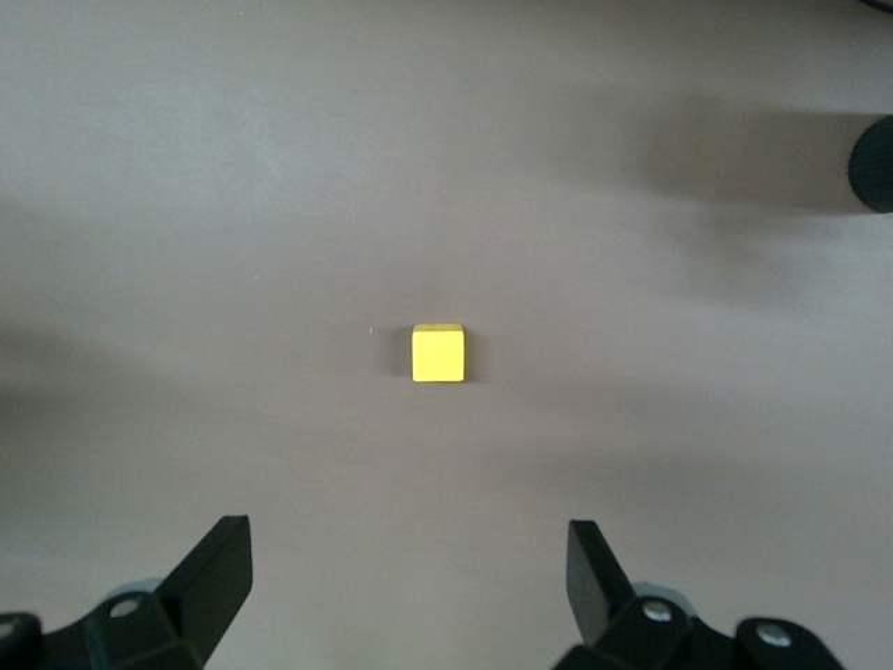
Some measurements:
How far ahead of the fingertips is the yellow block, measured along the gripper's pointing direction, in cm? Answer: 36.0 centimetres
The yellow block, left or right of the fingertips, and how much, in cm? Answer: Right: 0.3 centimetres
in gripper-cam coordinates, is the yellow block an up move or a down move? Answer: Up
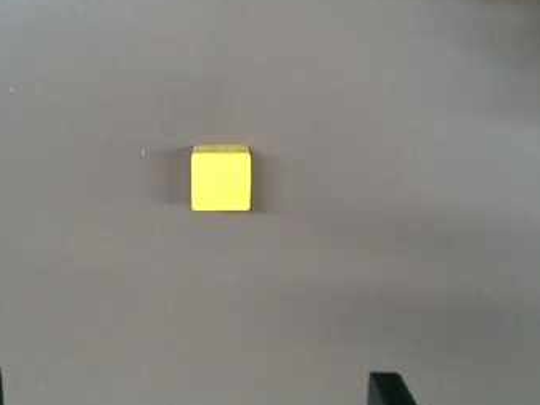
How far ahead of the fingertips is the yellow block, measured along the gripper's pointing direction, in cm? Answer: 36.0 centimetres
The yellow block, left or right of the fingertips, and how much, in cm? Answer: Right: 0.6 centimetres
in gripper-cam coordinates, is the yellow block an up move or a down move? Answer: Up
